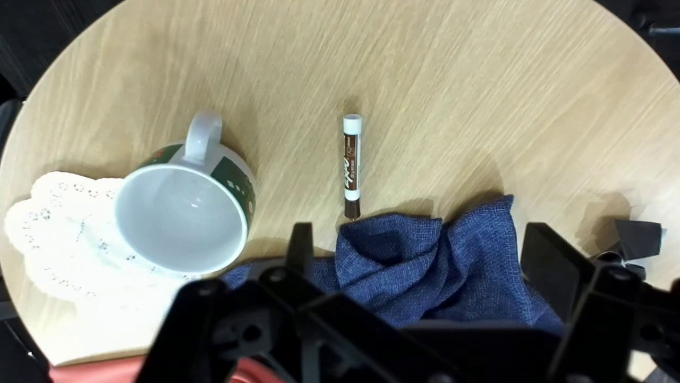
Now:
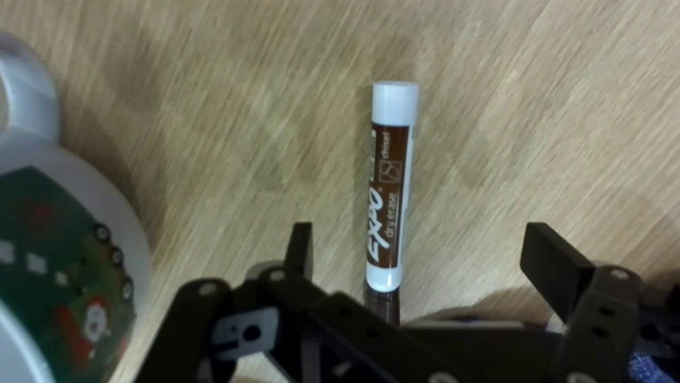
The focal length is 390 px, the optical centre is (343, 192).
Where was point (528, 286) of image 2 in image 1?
[419, 198]
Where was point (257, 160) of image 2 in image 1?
[297, 146]
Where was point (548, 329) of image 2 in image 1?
[431, 217]
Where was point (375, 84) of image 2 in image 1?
[343, 117]
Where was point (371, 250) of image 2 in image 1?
[345, 183]
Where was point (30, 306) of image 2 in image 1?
[238, 199]
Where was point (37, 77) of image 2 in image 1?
[219, 121]
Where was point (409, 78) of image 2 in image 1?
[359, 112]
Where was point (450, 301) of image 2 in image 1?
[384, 205]
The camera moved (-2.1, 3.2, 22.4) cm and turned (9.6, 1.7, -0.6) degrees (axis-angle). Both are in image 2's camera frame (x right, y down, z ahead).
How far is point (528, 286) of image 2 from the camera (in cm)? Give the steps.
Same point in image 1: (419, 198)
Lens distortion: small
Corrected for the turn = (419, 198) rotated by (-9.6, -1.7, 0.6) degrees = (408, 265)
Disparity in x = 408 − 528 = -120 px
Pixels from centre = 408 − 343 = 65 px
Depth = (focal length × move right − pixels from centre × move ahead) / disparity = (390 × (-2.1) − 65 × 22.4) / (-120) = (-819 − 1456) / (-120) = -2275 / (-120) = 19.0 cm
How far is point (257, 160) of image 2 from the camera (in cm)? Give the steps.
Same point in image 1: (297, 146)
Lens distortion: small
Corrected for the turn = (297, 146) rotated by (-9.6, -1.7, 0.6) degrees = (286, 211)
Disparity in y = 211 − 160 = 51 px
Pixels from centre = 211 − 192 = 19 px
Depth = (focal length × move down − pixels from centre × move ahead) / disparity = (390 × 3.2 − 19 × 22.4) / 51 = (1248 − 425.6) / 51 = 822.4 / 51 = 16.1 cm
